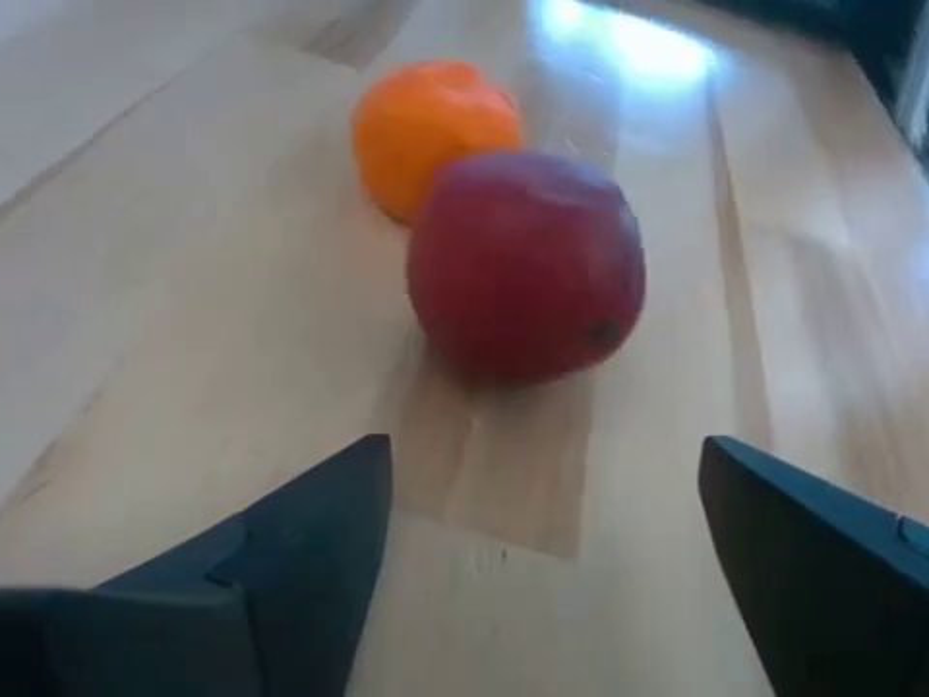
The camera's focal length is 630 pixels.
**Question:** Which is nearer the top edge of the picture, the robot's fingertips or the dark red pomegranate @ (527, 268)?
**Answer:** the dark red pomegranate @ (527, 268)

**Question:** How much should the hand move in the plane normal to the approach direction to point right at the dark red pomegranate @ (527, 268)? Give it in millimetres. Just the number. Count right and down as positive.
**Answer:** -5, -32

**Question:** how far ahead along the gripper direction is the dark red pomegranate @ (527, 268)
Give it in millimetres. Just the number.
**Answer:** 12

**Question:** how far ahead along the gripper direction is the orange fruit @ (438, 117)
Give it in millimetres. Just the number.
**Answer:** 58

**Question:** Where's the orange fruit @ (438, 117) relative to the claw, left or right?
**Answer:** left

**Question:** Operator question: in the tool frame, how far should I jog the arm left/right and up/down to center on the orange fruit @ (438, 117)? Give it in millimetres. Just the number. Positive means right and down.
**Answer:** -25, -58

